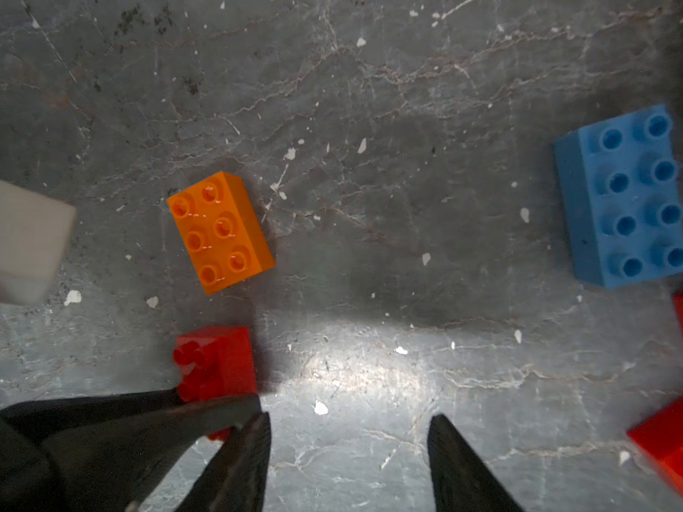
<question>How far does the blue brick lie from the point of view of this shot?</question>
<answer>0.119 m</answer>
<question>Looking at this picture, how long is the blue brick?</question>
<answer>0.063 m</answer>
